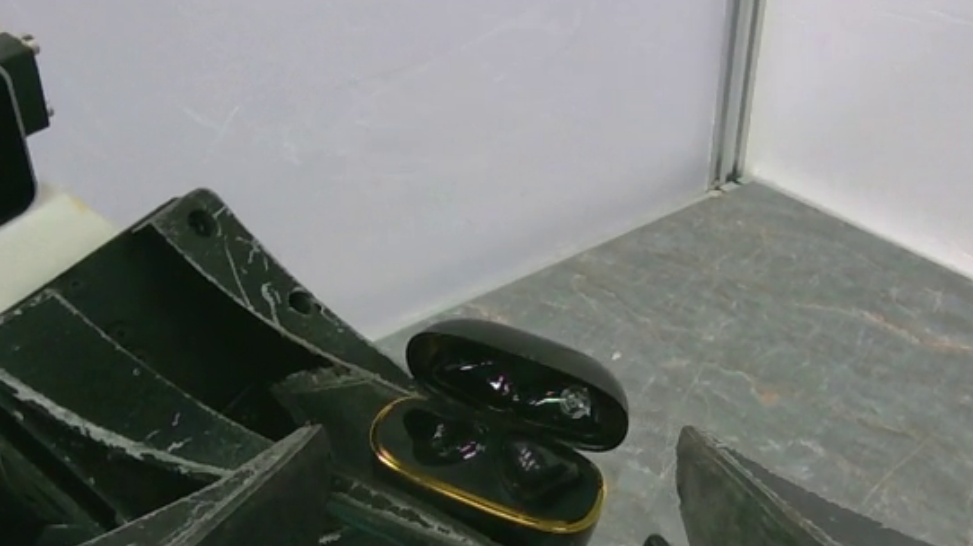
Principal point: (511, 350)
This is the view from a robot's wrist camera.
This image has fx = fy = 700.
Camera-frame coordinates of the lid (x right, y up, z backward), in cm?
[-0.1, -0.6, -15.8]
